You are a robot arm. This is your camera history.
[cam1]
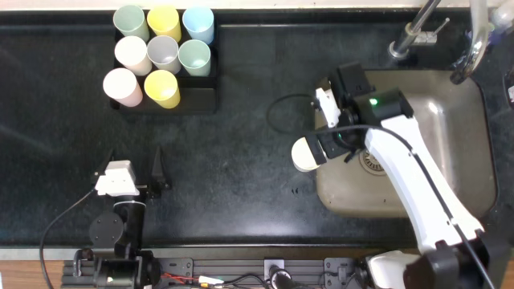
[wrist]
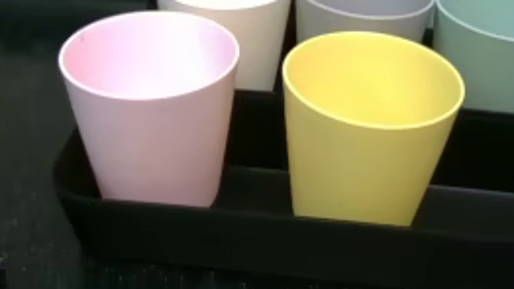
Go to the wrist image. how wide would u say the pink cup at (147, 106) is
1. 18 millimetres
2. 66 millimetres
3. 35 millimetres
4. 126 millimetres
2. 66 millimetres
